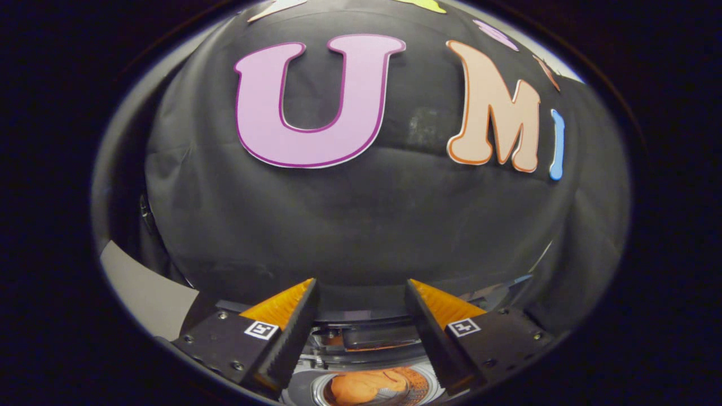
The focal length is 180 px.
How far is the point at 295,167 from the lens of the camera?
0.291m

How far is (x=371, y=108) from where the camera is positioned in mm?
241

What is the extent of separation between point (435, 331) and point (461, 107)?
347 millimetres

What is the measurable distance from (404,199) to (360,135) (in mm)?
155

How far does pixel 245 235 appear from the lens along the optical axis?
1.175 ft

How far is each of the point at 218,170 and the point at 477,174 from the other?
527mm

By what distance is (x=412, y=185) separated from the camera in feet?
1.061

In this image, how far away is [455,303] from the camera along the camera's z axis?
0.098m

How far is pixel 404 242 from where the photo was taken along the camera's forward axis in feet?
1.264

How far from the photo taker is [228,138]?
0.257 m

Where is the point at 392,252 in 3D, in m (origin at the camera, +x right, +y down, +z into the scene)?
(0.058, 0.106, 0.396)

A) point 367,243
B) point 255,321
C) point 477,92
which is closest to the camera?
point 255,321

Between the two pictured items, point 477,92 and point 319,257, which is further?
point 319,257

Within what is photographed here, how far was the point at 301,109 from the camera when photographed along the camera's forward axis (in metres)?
0.245

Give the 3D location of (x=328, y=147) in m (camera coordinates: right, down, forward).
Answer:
(-0.060, -0.115, 0.275)

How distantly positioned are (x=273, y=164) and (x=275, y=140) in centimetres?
5.1

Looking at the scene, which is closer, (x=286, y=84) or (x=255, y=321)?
(x=255, y=321)

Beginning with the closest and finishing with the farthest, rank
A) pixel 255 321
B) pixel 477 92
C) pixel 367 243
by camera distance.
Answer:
pixel 255 321 → pixel 477 92 → pixel 367 243

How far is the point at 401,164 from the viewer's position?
0.302m

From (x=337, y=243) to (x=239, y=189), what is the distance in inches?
9.51

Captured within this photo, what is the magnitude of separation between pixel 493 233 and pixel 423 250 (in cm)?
20.7

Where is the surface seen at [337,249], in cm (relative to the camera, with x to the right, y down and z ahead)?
(-6.2, 9.6, 38.3)

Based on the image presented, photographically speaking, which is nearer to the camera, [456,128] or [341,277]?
[456,128]
